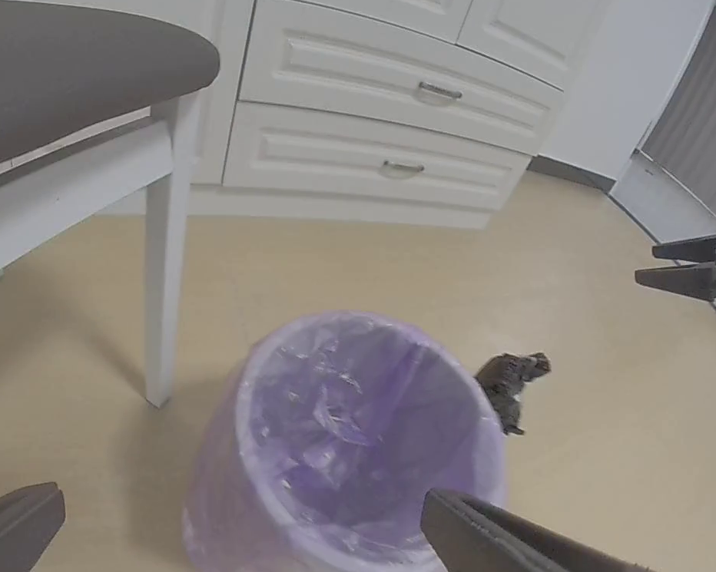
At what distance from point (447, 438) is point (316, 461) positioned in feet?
0.409

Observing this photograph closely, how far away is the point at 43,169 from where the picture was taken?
14.0cm

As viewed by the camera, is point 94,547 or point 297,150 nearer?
point 94,547

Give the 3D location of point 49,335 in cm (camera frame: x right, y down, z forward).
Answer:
(-44.1, 7.1, 45.8)

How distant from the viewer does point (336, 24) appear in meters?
0.610

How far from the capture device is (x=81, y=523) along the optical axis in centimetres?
32.1

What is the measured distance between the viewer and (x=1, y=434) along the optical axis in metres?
0.335

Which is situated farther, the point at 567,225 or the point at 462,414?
the point at 567,225

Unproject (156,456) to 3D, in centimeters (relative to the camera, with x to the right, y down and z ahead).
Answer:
(-23.7, 21.2, 41.7)

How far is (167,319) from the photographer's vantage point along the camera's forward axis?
35.9 centimetres

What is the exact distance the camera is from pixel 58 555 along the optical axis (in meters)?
0.285

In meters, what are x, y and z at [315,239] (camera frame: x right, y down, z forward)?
(-0.091, -0.101, 0.869)

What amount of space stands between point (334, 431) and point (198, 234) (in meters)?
0.534

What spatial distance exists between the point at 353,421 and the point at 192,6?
614mm

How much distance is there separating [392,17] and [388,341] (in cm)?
58.5

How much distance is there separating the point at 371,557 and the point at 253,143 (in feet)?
2.255

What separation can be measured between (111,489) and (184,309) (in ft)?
1.021

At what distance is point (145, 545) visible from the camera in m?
0.340

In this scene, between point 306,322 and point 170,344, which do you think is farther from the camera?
point 170,344

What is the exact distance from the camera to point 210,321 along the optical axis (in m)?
0.603

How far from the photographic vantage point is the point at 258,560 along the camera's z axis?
8.84 inches

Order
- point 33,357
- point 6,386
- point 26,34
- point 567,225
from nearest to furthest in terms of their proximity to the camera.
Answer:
1. point 26,34
2. point 6,386
3. point 33,357
4. point 567,225

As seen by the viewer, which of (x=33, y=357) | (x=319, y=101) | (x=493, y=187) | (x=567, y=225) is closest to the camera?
(x=33, y=357)
